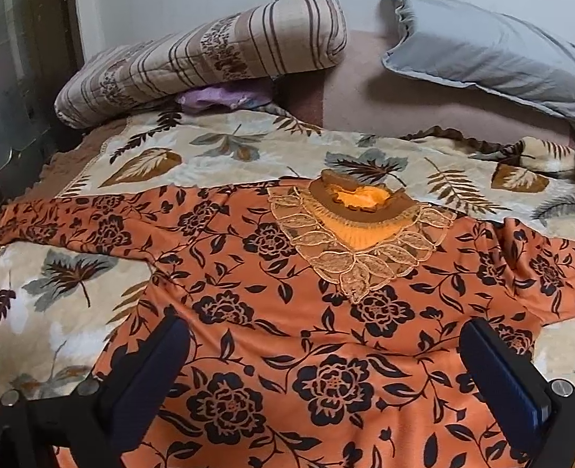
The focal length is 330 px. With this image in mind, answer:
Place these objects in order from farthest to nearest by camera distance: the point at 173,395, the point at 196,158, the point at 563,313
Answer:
the point at 196,158 → the point at 563,313 → the point at 173,395

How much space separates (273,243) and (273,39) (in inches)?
14.49

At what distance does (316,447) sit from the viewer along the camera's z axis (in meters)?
0.238

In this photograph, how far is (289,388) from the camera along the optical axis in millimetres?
279

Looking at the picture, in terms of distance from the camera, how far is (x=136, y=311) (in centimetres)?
33.7

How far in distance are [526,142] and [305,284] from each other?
22.72 inches

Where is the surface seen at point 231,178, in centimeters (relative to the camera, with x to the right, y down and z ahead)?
(-9.8, -9.4, 55.3)

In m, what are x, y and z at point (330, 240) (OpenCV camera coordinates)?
(0.059, 0.010, 0.441)

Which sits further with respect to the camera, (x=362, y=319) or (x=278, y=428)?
(x=362, y=319)

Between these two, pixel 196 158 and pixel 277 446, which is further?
pixel 196 158

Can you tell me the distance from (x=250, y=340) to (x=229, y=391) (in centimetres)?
5.6

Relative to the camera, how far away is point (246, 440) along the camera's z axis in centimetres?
24.5

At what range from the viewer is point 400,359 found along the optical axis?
0.901ft

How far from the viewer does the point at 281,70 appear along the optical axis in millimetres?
595

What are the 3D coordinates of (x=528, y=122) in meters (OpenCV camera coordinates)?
(0.549, -0.256, 0.565)

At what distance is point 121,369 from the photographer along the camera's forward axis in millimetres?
82

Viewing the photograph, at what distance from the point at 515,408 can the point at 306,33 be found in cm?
59.6

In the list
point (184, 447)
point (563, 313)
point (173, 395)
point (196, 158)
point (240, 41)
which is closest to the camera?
point (184, 447)

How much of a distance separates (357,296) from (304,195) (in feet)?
0.651

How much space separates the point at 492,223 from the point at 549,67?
0.397 meters

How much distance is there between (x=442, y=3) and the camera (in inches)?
23.25

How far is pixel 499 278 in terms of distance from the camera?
0.368 m

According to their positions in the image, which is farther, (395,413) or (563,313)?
(563,313)
